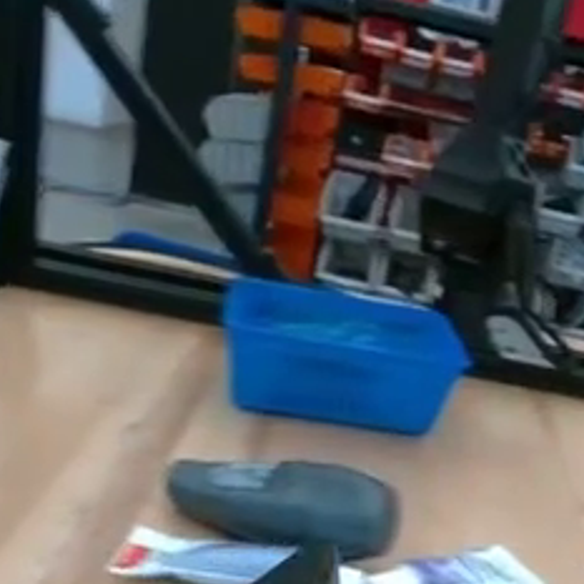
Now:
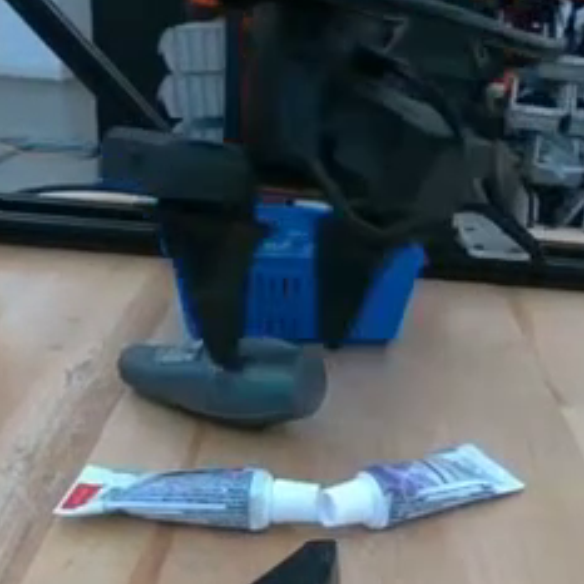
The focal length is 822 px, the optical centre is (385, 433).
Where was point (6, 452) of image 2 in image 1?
[61, 504]
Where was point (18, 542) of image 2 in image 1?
out of view
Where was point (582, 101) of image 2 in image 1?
out of view
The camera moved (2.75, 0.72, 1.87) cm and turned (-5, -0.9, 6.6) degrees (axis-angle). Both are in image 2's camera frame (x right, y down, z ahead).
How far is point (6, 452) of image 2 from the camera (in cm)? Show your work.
Same point in image 1: (61, 504)
Lens distortion: small
Without the rotation = (61, 504) rotated by (5, 0.9, -6.6) degrees = (84, 468)
Disparity in x = 84 - 6 = 78 px
Pixels from centre = 84 - 385 = -301 px
Depth = (focal length * move right - pixels from centre * move ahead) / disparity = (822 * 2.75 - (-301) * 1.87) / 78 = (2260.5 - (-562.87)) / 78 = 2823.37 / 78 = 36.2 cm
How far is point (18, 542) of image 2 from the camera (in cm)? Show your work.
Same point in image 1: out of view, so can't triangulate
Depth ~ 31.0 cm
